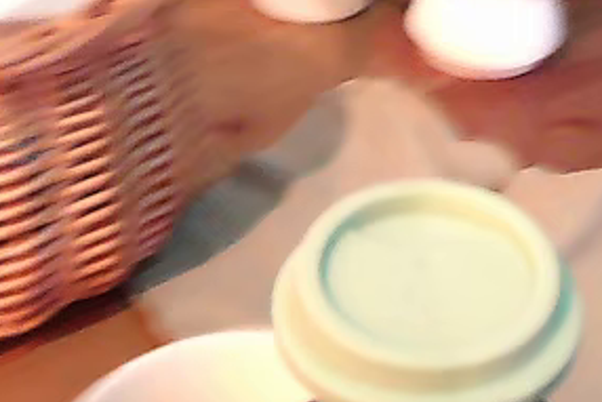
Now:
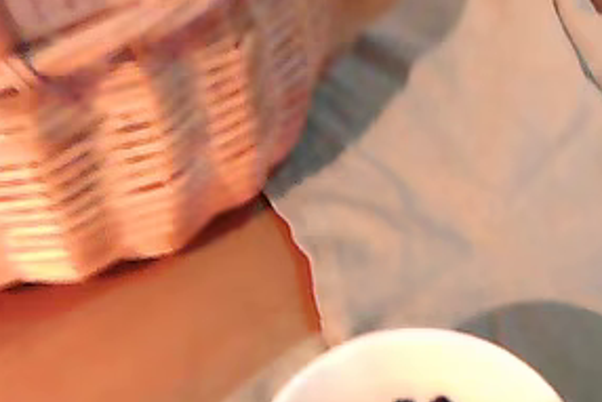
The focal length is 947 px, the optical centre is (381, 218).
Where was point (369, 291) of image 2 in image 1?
hidden
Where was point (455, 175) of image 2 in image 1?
hidden
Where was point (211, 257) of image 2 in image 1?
[64, 348]
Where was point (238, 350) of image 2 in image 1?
out of view
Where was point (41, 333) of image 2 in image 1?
out of view
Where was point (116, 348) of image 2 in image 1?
out of view
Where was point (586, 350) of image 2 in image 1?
out of view
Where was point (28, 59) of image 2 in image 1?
out of view
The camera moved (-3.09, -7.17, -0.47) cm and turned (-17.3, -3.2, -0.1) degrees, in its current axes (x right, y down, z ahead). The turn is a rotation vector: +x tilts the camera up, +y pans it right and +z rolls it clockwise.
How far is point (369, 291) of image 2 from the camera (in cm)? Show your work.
In image 1: hidden, so can't triangulate
Depth by eye ≈ 33.3 cm
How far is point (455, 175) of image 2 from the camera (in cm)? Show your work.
In image 1: hidden, so can't triangulate
Depth by eye ≈ 36.2 cm
